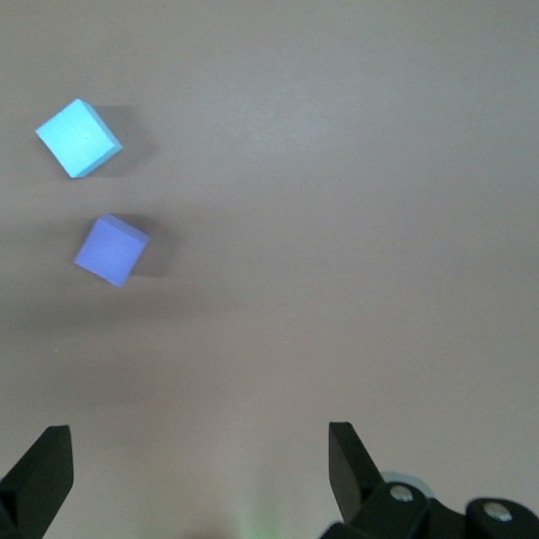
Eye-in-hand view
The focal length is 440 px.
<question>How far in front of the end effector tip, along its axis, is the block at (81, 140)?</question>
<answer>0.325 m</answer>
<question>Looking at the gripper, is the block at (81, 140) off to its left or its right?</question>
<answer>left</answer>
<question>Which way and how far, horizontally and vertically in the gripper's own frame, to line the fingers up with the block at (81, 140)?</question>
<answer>0.146 m to the left and 0.164 m up</answer>
